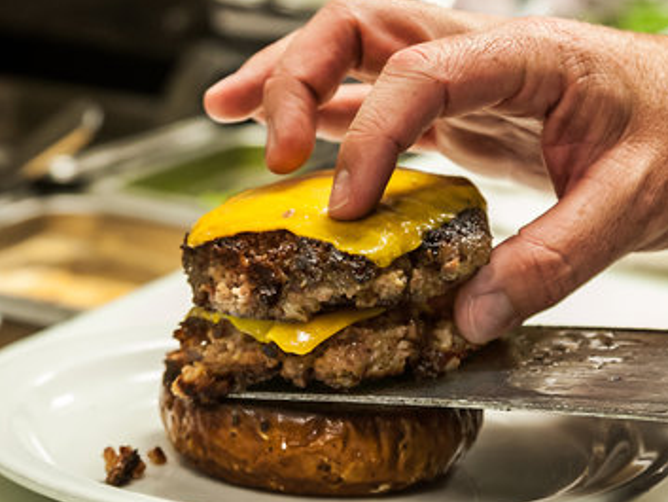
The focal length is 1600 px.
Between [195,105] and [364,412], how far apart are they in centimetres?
196

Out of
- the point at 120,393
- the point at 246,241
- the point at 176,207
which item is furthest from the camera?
the point at 176,207

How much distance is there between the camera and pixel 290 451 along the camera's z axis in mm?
1265

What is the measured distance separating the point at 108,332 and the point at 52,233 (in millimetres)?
943

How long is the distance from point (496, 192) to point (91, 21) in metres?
1.82

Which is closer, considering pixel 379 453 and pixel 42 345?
pixel 379 453

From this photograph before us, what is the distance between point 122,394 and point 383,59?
0.40 metres

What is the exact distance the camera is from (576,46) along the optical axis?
1.39 meters

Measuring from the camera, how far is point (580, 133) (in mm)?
1425

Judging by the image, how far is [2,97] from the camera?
338 cm

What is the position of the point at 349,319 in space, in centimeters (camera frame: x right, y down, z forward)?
(1, 5, 127)

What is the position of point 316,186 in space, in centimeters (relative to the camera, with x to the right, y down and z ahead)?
(-1, -5, 133)

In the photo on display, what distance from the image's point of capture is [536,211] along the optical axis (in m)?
2.15

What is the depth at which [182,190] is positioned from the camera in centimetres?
265

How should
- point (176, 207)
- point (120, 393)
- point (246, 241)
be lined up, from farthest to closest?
point (176, 207), point (120, 393), point (246, 241)

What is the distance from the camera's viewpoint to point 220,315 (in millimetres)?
1301

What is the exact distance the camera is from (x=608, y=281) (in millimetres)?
1955

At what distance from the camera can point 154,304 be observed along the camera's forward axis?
1831mm

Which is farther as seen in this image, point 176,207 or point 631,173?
point 176,207

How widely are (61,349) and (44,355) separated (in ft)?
0.08

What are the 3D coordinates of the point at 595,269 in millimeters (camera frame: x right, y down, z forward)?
(224, 16, 1370)

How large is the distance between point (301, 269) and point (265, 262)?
0.03 meters
